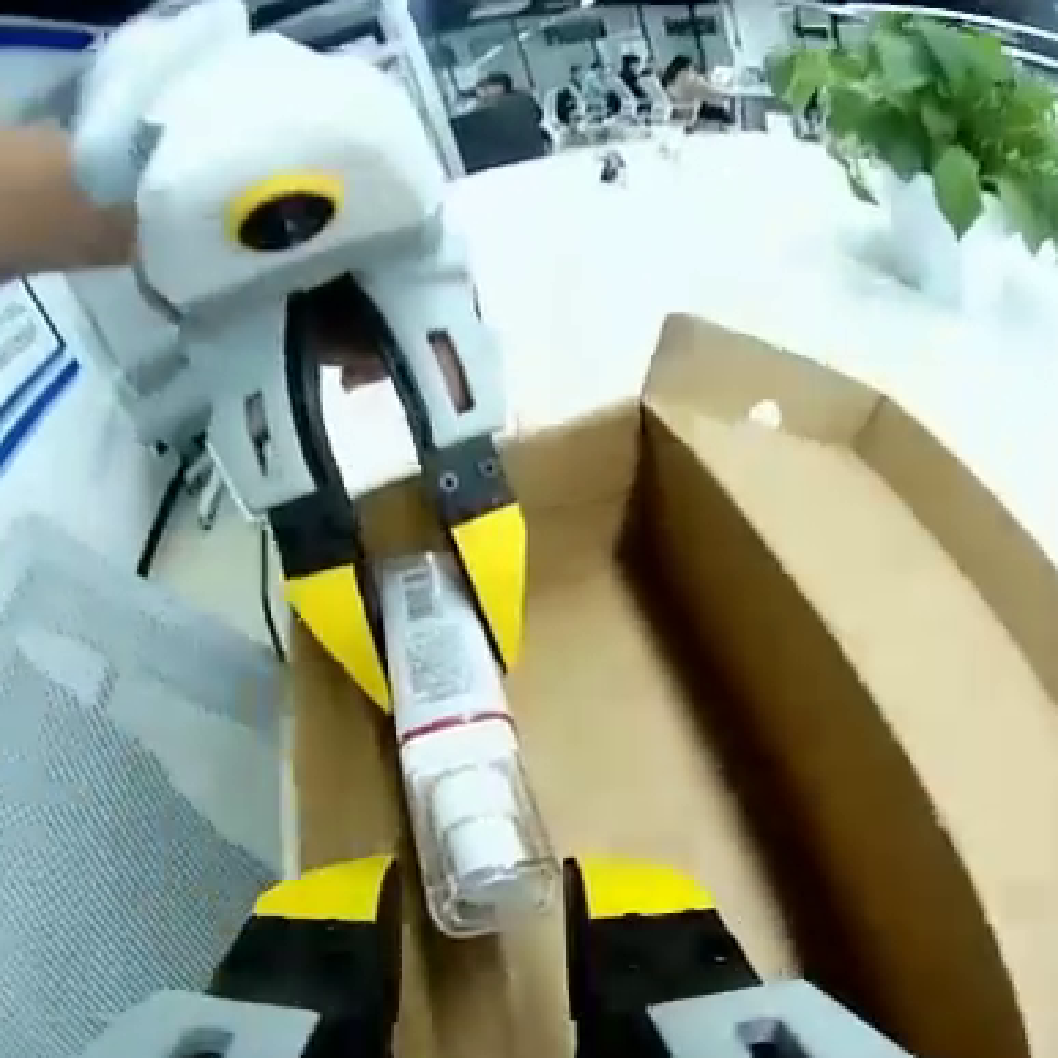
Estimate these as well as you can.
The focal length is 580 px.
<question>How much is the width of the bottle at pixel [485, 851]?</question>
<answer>2.7cm</answer>
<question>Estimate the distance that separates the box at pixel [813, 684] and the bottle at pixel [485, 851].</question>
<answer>11.1cm</answer>
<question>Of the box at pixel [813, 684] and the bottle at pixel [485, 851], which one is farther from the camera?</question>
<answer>the box</answer>
